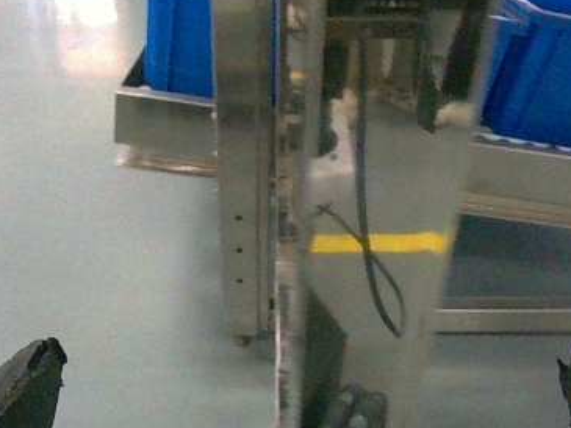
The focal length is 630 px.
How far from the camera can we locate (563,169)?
2.767ft

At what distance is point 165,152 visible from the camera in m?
0.82

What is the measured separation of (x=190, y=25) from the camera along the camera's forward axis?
2.513 feet

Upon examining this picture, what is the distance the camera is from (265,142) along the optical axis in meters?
0.74

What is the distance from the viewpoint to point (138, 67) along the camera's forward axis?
85.9 centimetres

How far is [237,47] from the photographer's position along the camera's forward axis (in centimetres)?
67.3

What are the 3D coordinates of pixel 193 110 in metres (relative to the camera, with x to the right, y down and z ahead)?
(-0.117, -0.130, 0.776)

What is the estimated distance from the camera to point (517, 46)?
0.83m

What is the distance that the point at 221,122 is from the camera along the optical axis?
72.0 centimetres

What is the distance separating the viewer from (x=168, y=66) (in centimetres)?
79.5
